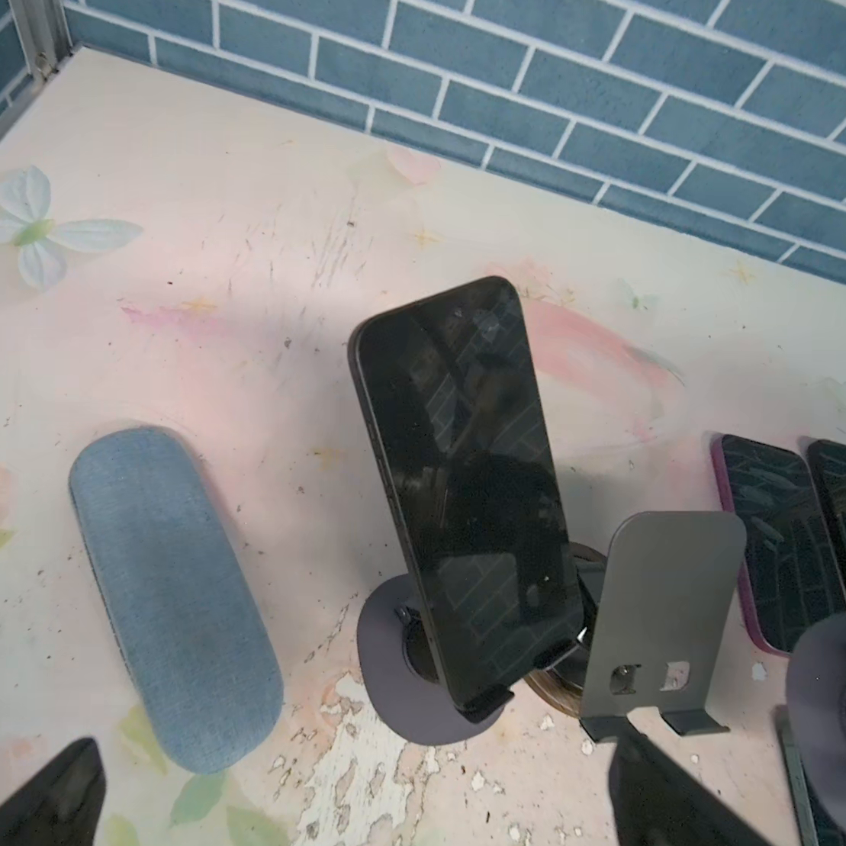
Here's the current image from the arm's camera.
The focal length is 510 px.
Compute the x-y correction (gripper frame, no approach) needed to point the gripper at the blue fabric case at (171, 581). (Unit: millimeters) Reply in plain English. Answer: Aligning the claw with the blue fabric case at (171, 581) in the gripper's own frame takes 82 mm left and 65 mm down.
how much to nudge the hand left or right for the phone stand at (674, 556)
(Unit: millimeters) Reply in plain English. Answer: The horizontal offset in the image from the tool tip to the phone stand at (674, 556) is 146 mm right.
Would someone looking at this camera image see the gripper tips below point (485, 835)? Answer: No.
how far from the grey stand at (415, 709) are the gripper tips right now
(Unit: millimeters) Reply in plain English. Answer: Right now, the grey stand at (415, 709) is 185 mm from the gripper tips.
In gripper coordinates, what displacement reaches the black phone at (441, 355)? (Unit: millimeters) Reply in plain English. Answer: Using the gripper's own axes, the move from the fingertips to the black phone at (441, 355) is 33 mm right, 37 mm up and 116 mm forward.
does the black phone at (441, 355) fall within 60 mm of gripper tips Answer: no
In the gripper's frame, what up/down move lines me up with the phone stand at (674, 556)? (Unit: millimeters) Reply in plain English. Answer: For the arm to point straight at the phone stand at (674, 556), its up/down shift in the gripper's frame is 50 mm down.
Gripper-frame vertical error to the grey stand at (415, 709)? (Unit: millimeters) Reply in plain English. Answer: The gripper's vertical error to the grey stand at (415, 709), expressed in its own frame, is 136 mm down.
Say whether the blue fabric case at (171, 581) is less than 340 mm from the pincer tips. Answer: yes
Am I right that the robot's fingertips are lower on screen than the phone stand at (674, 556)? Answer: Yes.
